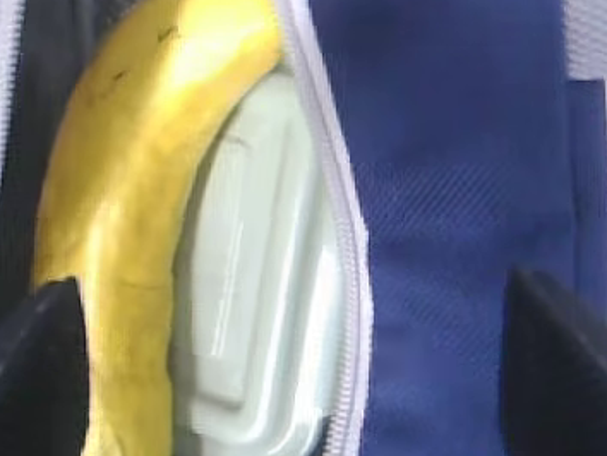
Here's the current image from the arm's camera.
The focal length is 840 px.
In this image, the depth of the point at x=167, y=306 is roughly 258 mm.
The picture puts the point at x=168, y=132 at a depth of 232 mm.
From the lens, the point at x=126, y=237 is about 240 mm away.
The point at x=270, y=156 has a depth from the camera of 259 mm.
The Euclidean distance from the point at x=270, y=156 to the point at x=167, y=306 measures 55 mm.
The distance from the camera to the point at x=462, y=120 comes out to 146 mm.
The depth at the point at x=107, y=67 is 235 mm.
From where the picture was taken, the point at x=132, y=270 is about 244 mm away.
